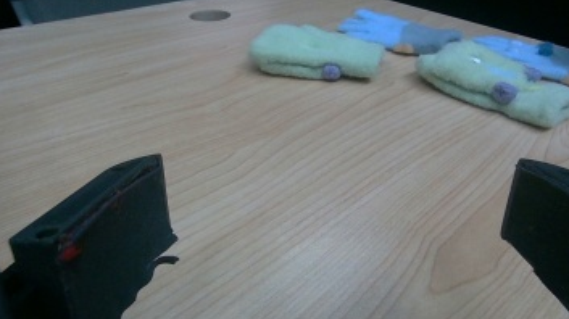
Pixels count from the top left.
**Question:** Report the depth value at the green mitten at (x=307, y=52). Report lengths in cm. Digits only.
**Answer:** 28.8

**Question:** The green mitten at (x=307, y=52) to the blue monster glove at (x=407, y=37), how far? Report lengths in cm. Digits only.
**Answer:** 12.4

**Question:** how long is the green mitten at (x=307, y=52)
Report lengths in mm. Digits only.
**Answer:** 108

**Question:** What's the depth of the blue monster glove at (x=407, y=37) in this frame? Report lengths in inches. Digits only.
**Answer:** 13.8

